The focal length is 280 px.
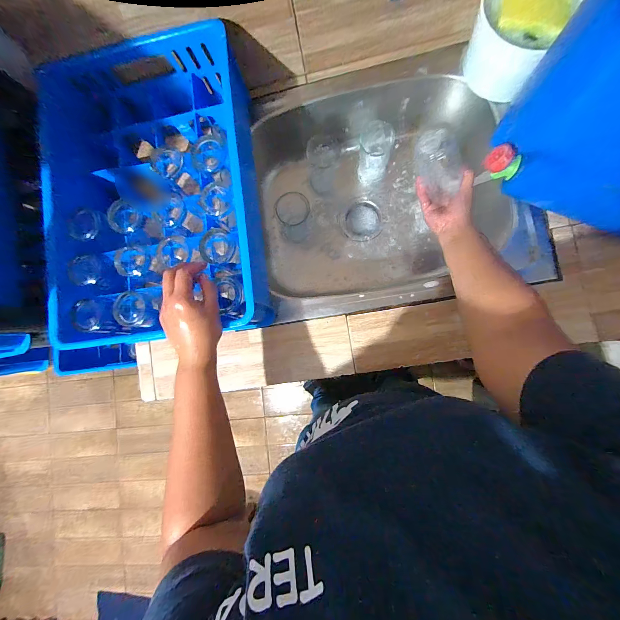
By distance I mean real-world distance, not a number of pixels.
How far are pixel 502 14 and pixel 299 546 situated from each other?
766 mm

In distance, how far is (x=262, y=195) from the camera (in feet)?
2.283

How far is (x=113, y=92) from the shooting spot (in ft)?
1.710

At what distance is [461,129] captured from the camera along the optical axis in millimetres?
587

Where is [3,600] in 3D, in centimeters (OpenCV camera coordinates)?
(-163.0, 154.6, 151.1)

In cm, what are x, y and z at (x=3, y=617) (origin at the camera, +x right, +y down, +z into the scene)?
(-159.9, 160.6, 148.2)

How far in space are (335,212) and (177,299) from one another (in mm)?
492

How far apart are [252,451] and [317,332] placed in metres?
1.123

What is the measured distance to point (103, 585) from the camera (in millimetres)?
1589

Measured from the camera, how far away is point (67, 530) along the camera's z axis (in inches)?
61.15

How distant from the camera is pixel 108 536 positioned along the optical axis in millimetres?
1587

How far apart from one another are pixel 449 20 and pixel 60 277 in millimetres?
807

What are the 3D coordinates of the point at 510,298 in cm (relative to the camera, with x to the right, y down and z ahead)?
(26.0, -1.5, 36.9)

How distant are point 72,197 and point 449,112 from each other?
734mm

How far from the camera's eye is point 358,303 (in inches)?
21.00

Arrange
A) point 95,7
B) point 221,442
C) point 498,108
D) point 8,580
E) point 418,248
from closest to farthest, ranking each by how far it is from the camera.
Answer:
point 221,442, point 95,7, point 498,108, point 418,248, point 8,580

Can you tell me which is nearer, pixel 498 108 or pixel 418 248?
pixel 498 108

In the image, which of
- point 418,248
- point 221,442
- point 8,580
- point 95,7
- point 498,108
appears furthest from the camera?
point 8,580

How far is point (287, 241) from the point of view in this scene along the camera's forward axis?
0.712 m

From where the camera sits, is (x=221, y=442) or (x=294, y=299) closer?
(x=221, y=442)

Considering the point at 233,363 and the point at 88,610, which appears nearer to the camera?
the point at 233,363

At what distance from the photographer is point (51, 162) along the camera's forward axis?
478mm

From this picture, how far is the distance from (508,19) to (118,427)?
6.945 feet
